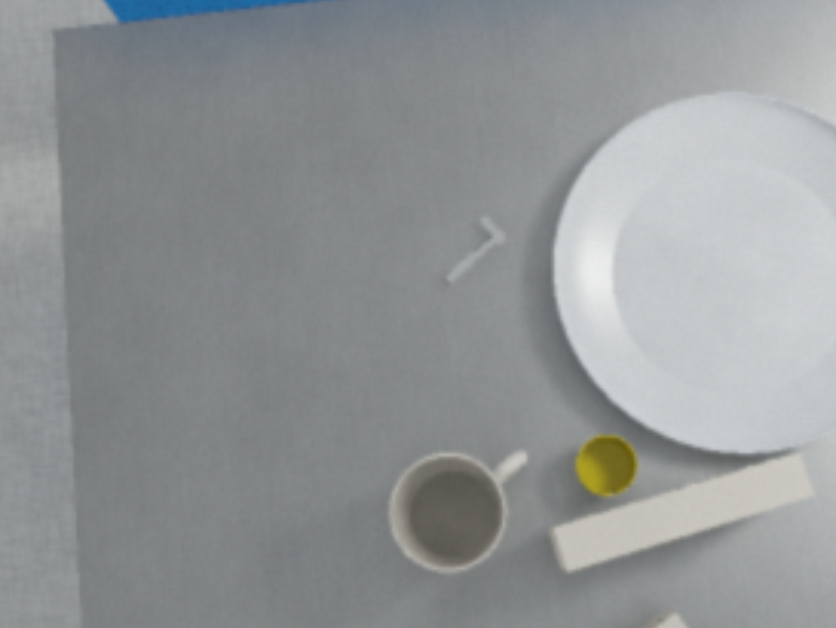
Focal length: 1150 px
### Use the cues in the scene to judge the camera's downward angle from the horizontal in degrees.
78

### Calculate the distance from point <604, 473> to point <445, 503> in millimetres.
120

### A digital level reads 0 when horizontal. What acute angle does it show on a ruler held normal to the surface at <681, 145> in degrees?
71

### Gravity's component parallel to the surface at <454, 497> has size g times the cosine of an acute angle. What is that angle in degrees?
90

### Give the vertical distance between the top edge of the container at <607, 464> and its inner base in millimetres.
25

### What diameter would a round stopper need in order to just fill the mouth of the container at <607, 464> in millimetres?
42

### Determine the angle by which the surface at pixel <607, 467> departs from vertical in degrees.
89

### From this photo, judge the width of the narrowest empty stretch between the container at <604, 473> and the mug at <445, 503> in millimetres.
39

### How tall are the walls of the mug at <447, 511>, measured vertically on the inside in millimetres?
95

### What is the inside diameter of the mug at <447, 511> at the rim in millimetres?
73

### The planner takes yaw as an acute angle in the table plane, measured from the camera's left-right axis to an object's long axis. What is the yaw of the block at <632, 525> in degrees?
16

